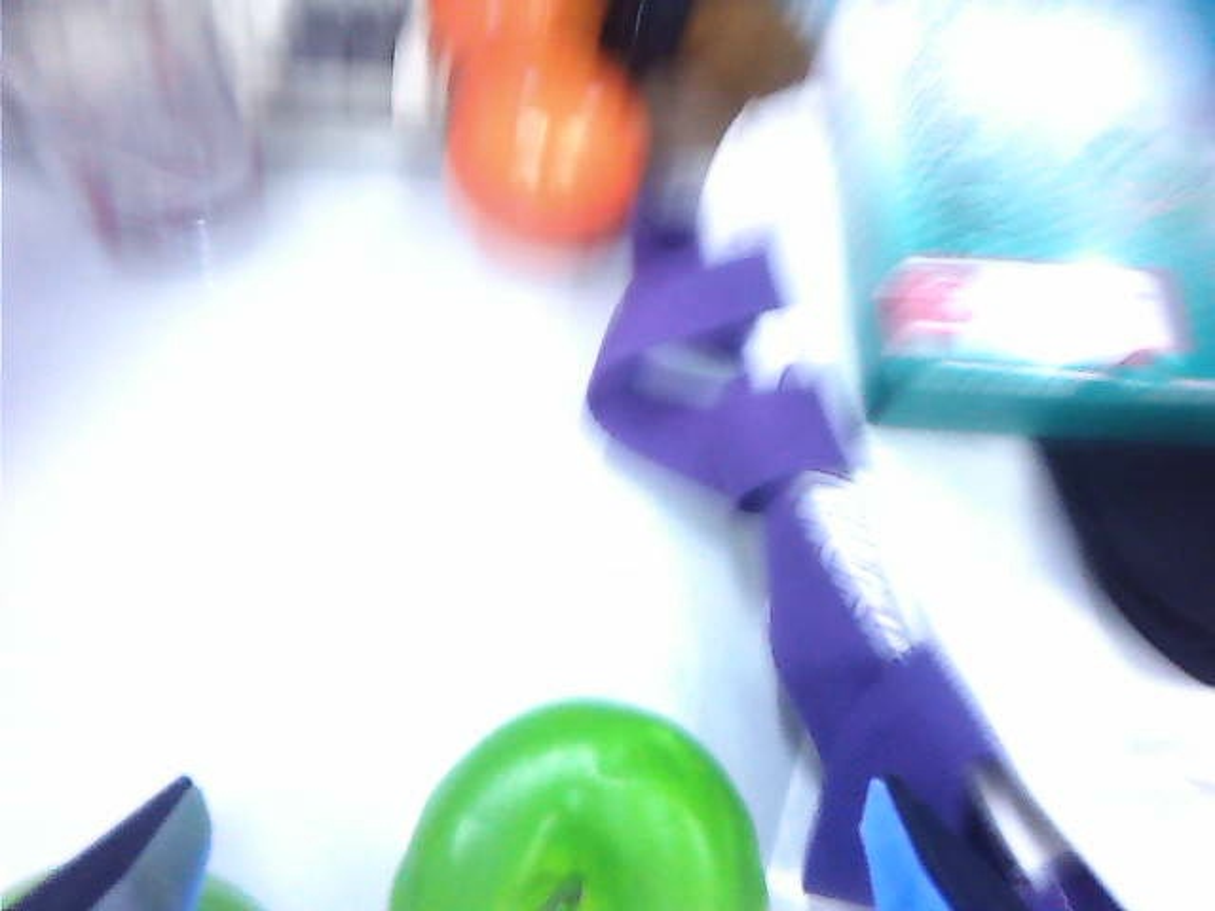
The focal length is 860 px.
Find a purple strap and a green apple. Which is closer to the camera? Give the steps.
Purple strap: at (760, 418), depth ≈ 24.7 cm
Green apple: at (579, 817), depth ≈ 17.7 cm
Compare the depths: 17.7 < 24.7
Answer: green apple
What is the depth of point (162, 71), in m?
0.312
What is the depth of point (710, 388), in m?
0.280
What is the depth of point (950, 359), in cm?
21.6
